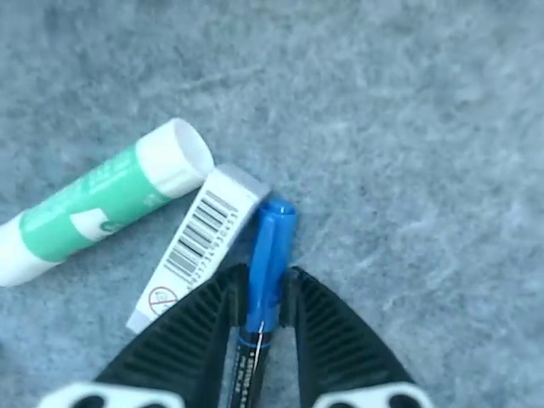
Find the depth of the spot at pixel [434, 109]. about 10.4 cm
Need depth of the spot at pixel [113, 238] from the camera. about 13.1 cm
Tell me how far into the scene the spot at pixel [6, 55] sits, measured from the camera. about 12.3 cm
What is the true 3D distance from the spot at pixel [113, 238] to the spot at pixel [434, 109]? about 10.9 cm
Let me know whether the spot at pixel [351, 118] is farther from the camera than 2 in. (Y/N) Y
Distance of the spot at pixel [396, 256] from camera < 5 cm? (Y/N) N
